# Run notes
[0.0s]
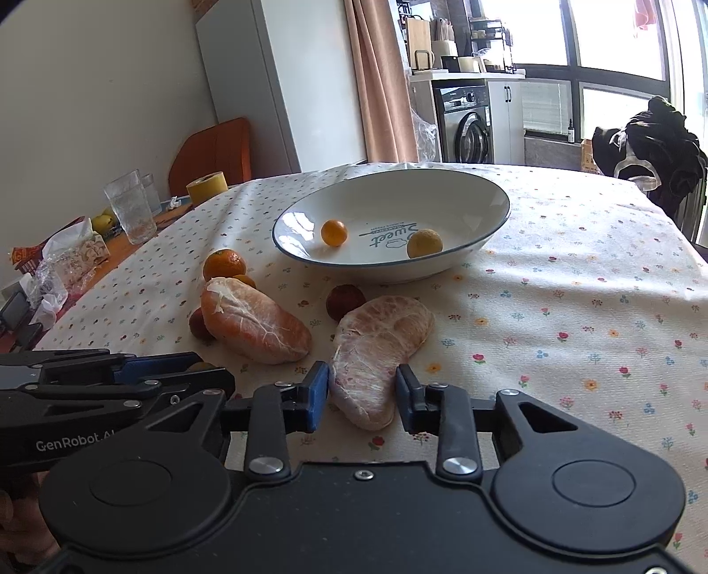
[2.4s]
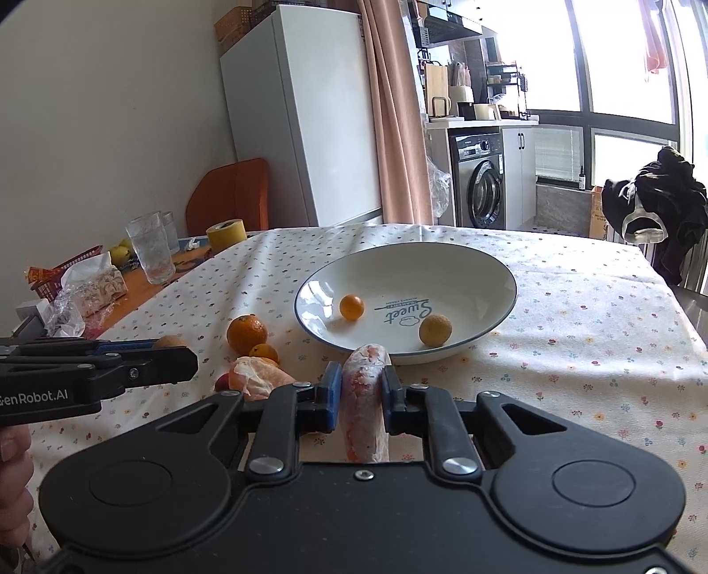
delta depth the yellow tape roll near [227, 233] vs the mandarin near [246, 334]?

Around 31.0 cm.

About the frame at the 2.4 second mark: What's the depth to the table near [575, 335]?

Around 24.7 cm.

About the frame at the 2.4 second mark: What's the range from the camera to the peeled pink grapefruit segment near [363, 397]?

Around 11.6 cm.

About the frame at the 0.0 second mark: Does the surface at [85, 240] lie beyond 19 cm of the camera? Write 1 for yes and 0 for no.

1

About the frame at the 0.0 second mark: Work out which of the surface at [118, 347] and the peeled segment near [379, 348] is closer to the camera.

The peeled segment near [379, 348].

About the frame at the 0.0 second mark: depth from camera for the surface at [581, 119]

Around 191.2 cm.

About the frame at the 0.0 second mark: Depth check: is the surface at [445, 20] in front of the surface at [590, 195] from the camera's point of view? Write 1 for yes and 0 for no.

0

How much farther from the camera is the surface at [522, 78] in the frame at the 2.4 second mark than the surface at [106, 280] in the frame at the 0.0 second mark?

167.8 cm.

